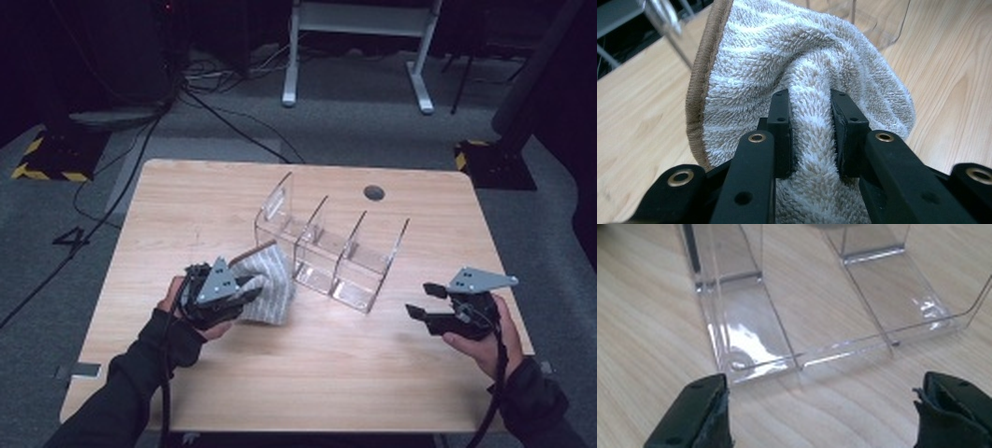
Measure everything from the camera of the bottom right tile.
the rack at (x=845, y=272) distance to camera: 26.5 cm
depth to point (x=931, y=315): 24.4 cm
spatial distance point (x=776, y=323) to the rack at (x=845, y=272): 6.3 cm
